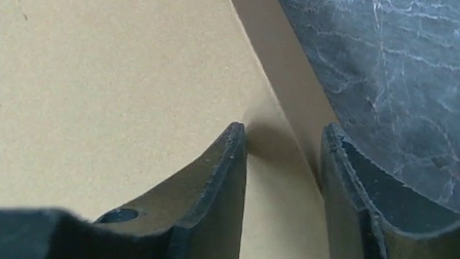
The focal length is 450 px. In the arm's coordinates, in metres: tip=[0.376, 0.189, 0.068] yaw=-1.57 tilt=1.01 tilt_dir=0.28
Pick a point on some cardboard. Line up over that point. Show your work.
Cardboard: pixel (104, 42)
Spot straight below the gripper: (283, 130)
Gap right in the picture ≈ -0.080 m
Gap up in the picture ≈ 0.034 m
Picture right, in the arm's axes = (cos(yaw), sin(yaw)) = (cos(-1.57), sin(-1.57)) = (0.001, -1.000)
Picture up, in the arm's axes = (-sin(yaw), cos(yaw)) = (1.000, 0.001)
Move = gap right * picture right + gap up * picture up = -0.080 * (0.001, -1.000) + 0.034 * (1.000, 0.001) = (0.034, 0.080) m
Goal = tip + move = (0.376, 0.189) + (0.034, 0.080) = (0.410, 0.269) m
Distance to move = sqrt(0.034^2 + 0.080^2) = 0.087 m
Already lined up (within 0.02 m)? 0.087 >= 0.02, so no
